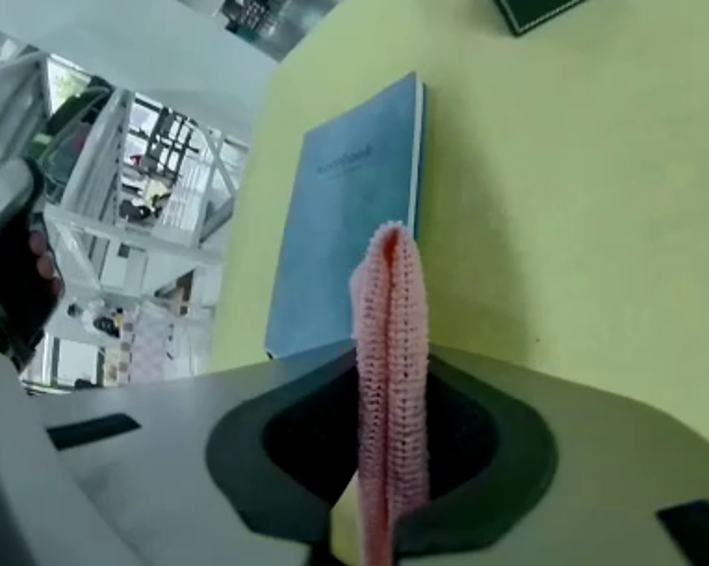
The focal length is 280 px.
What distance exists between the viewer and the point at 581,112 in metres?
0.09

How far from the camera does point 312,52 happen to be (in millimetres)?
328

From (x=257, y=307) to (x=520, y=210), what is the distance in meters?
0.28

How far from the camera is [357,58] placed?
23.7 cm

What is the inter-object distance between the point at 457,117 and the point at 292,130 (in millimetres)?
249

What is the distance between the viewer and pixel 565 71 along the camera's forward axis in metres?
0.09

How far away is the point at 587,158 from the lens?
0.09 meters

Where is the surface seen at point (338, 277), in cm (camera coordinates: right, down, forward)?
(-1.1, -0.4, 19.6)

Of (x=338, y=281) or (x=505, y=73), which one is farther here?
(x=338, y=281)

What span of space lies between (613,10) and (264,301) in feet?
1.22

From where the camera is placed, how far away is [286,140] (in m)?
0.33

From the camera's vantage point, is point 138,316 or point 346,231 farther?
point 138,316

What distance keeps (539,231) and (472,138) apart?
0.07 metres

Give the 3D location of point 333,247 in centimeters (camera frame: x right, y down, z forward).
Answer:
(-1.6, -2.5, 20.4)

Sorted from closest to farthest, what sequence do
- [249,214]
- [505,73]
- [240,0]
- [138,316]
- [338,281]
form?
[505,73]
[338,281]
[249,214]
[138,316]
[240,0]

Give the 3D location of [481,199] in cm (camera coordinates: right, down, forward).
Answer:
(6.7, -4.2, 13.4)

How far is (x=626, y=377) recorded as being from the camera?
3.26 inches

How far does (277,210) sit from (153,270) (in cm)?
189.4

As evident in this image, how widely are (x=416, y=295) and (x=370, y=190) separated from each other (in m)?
0.11

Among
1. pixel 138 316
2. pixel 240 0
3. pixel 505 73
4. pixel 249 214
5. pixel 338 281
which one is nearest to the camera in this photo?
pixel 505 73

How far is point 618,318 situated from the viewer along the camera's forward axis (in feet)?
0.28

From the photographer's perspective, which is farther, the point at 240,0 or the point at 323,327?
the point at 240,0

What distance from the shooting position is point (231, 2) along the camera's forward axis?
9.283ft
